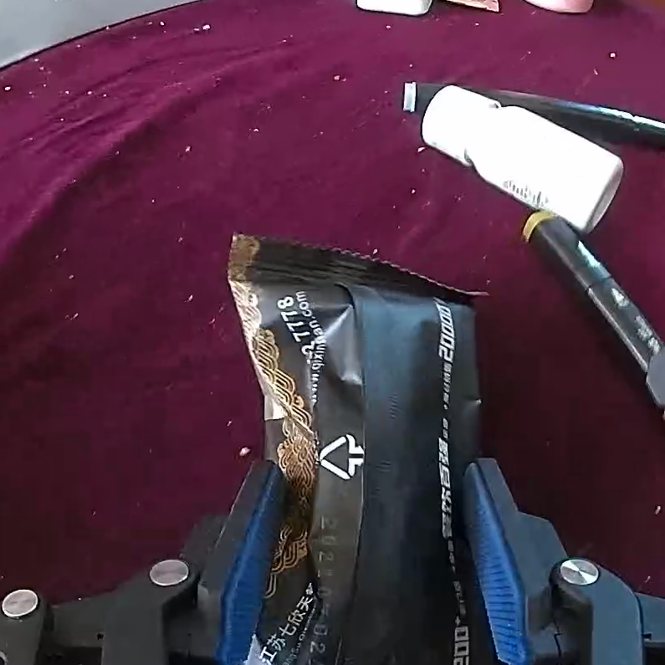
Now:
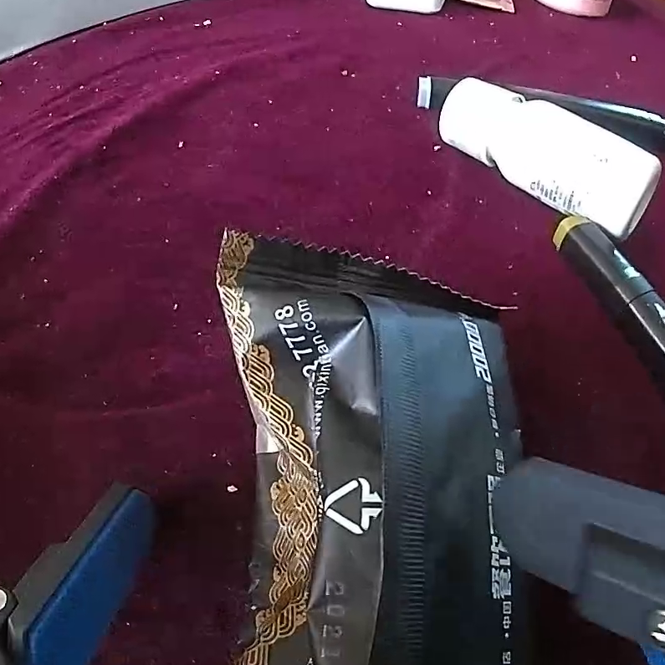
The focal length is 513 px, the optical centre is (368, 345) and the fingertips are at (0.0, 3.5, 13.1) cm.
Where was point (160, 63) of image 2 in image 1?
[162, 70]
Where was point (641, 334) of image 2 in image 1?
[598, 315]
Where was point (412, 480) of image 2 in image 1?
[388, 436]
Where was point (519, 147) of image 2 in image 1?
[494, 150]
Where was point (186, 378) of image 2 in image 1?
[201, 359]
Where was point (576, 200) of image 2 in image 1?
[544, 197]
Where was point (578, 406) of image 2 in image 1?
[540, 376]
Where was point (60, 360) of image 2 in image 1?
[87, 348]
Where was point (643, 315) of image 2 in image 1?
[601, 299]
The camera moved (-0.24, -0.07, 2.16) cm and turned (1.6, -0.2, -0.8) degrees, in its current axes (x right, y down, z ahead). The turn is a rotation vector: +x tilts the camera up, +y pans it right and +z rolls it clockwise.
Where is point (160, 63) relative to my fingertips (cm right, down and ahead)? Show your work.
In image 1: (162, 70)
Lens distortion: noticeable, but triangulation still works here
Corrected for the turn = (162, 70) rotated by (-1.6, 0.2, 0.8) degrees = (171, 86)
Shift in y = 86 - 63 = 23 px
Pixels from centre = 86 - 345 = -259 px
Depth = (focal length * move down - pixels from centre * move ahead) / shift = (513 * (-0.07) - (-259) * 2.16) / 23 = (-35.91 - (-559.44)) / 23 = 523.53 / 23 = 22.8 cm
Right of the camera: about -11.1 cm
Down from the camera: about -15.1 cm
From the fingertips = (right, down, depth) - fingertips = (-11.1, -15.1, 22.8) - (0.0, 3.5, 13.1) = (-11.1, -18.6, 9.7) cm
Is that point where the fingertips would close? no
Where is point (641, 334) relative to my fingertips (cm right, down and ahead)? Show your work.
In image 1: (598, 315)
Lens distortion: too large to triangulate
Depth: about 12.8 cm
Right of the camera: about 7.6 cm
Down from the camera: about -0.3 cm
From the fingertips = (right, down, depth) - fingertips = (7.6, -0.3, 12.8) - (0.0, 3.5, 13.1) = (7.6, -3.8, -0.3) cm
Is that point where the fingertips would close? no
